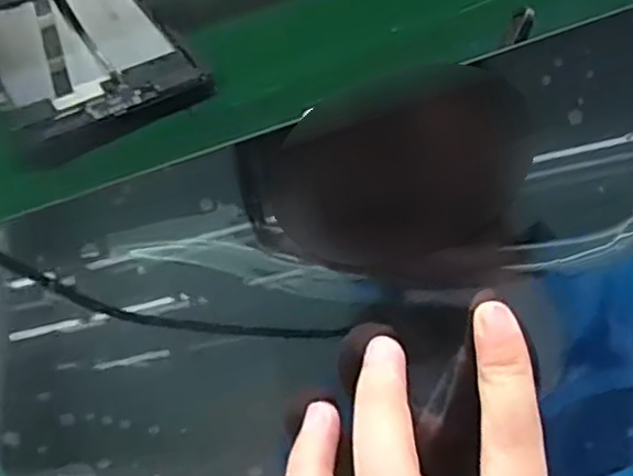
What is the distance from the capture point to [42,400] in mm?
204

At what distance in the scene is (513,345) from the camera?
19.8 cm

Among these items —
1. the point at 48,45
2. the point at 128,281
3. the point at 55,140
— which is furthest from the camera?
the point at 48,45

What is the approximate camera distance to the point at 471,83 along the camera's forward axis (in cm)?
48.0

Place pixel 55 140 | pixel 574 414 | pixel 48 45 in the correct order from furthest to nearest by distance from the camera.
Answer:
pixel 48 45
pixel 55 140
pixel 574 414

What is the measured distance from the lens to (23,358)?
0.201 metres

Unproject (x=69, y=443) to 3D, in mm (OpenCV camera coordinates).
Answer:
(-71, 60, 209)

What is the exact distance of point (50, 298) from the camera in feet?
0.637

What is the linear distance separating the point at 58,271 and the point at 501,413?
5.17 inches

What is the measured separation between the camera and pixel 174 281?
19.8cm

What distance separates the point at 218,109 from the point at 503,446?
0.428 metres

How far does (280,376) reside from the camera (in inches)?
8.49

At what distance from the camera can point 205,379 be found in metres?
0.209

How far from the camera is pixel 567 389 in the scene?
9.93 inches

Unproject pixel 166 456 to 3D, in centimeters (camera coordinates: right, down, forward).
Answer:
(-4.5, 6.6, 21.4)

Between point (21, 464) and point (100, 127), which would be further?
point (100, 127)

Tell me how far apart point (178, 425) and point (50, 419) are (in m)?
0.036

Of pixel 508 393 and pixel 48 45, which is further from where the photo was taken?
pixel 48 45

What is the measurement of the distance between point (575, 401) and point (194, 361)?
0.144 metres

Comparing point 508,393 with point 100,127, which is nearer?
point 508,393

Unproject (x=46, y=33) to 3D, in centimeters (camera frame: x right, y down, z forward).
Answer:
(-22.9, -17.7, 59.6)

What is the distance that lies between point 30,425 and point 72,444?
1.3 centimetres

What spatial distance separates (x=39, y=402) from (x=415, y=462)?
0.108 metres
